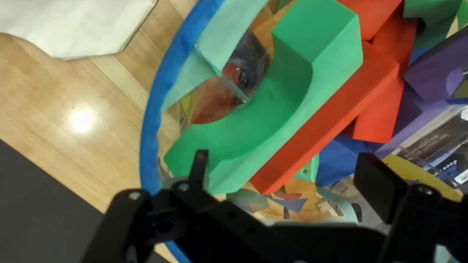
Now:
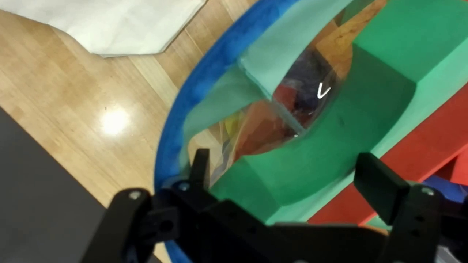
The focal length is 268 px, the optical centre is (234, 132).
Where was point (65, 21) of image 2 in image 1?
[23, 28]
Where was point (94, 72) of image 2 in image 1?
[58, 74]
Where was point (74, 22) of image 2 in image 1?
[33, 29]
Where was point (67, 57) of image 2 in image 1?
[29, 62]
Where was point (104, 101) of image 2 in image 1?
[70, 101]
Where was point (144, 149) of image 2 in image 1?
[115, 142]
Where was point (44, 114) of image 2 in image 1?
[13, 118]
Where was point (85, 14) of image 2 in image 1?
[42, 21]
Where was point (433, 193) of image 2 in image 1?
on the gripper
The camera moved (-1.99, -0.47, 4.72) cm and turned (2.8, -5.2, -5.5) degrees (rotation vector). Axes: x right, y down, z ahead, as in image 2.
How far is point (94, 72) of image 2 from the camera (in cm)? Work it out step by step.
In image 1: (58, 74)
Lens distortion: small
With the camera's turn undone = (58, 74) rotated by (-2.8, 5.2, 5.5) degrees = (98, 76)
Disparity in x = 98 − 94 = 4 px, too small to triangulate
Depth ≈ 33.9 cm
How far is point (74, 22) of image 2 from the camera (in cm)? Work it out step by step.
In image 1: (33, 29)
Lens distortion: small
With the camera's turn undone = (33, 29) rotated by (-2.8, 5.2, 5.5) degrees = (81, 33)
Disparity in y = 33 − 22 = 11 px
Pixels from centre = 33 − 132 = -99 px
Depth = (focal length × move down − pixels from centre × move ahead) / disparity = (268 × (-0.47) − (-99) × 4.72) / 11 = (-125.96 − (-467.28)) / 11 = 341.32 / 11 = 31.0 cm
